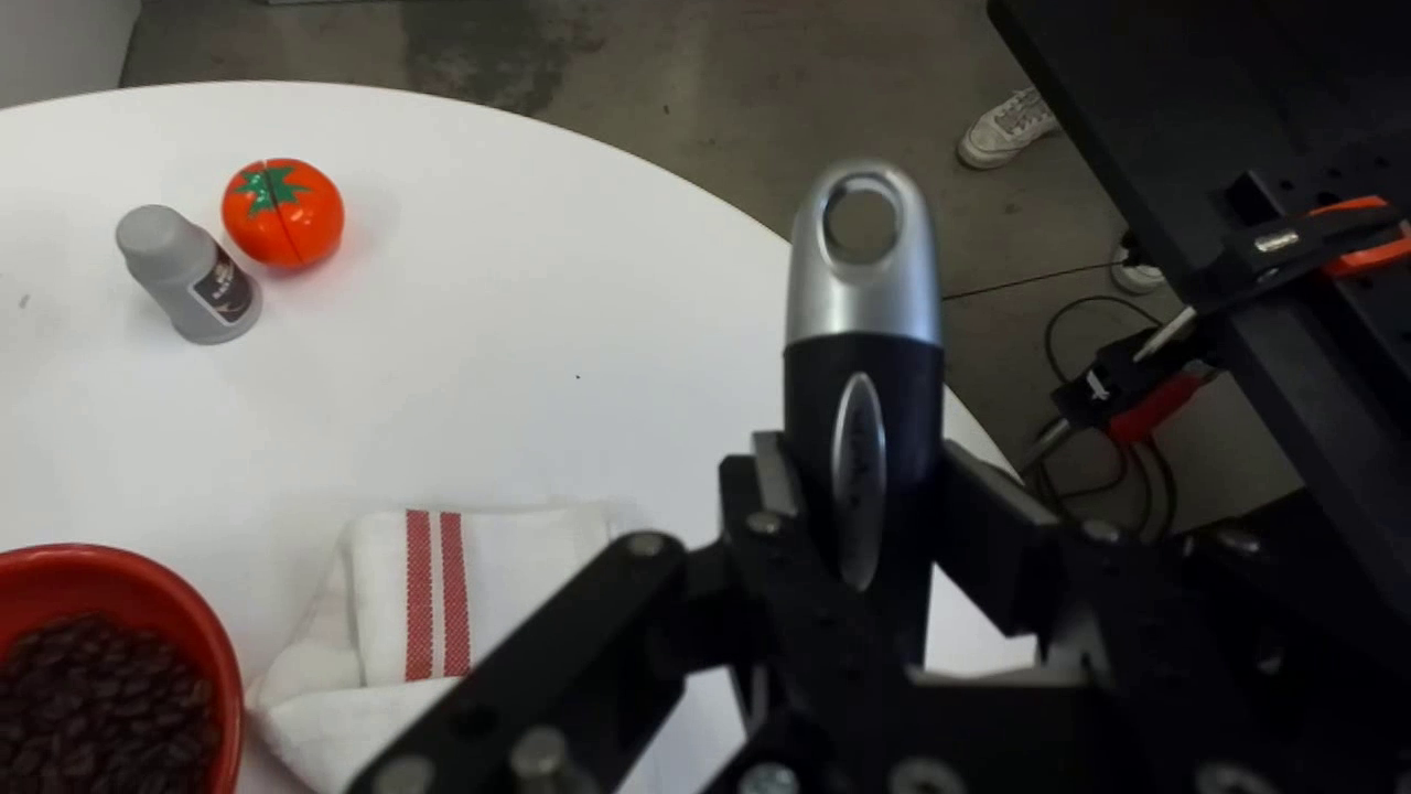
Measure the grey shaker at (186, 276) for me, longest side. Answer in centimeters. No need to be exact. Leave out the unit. 8
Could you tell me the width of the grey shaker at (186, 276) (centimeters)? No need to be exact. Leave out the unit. 4
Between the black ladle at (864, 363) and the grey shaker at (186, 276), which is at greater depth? grey shaker
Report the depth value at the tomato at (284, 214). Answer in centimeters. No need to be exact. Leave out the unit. 42
